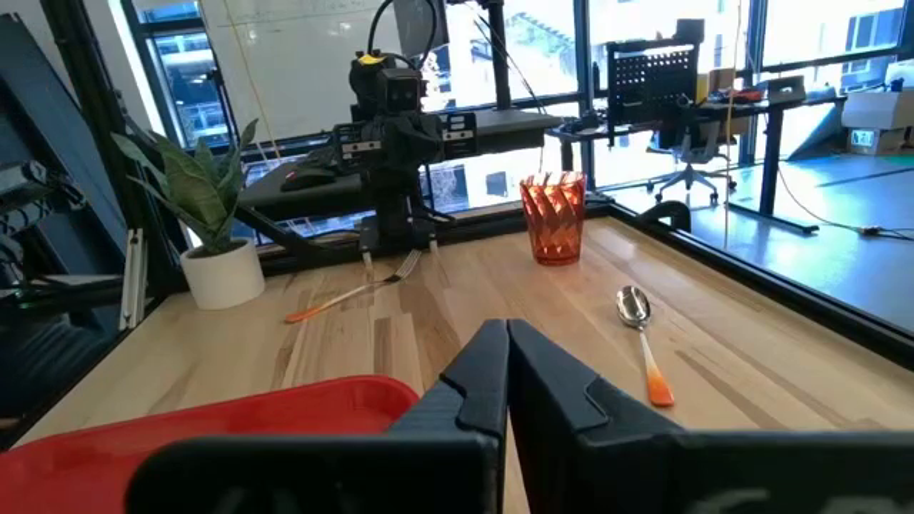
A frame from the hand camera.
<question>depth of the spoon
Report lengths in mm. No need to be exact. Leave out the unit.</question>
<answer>480</answer>
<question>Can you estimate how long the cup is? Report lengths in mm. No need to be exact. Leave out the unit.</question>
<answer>131</answer>
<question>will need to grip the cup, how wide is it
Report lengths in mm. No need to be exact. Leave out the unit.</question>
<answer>74</answer>
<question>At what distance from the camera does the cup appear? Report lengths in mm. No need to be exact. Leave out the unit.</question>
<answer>611</answer>
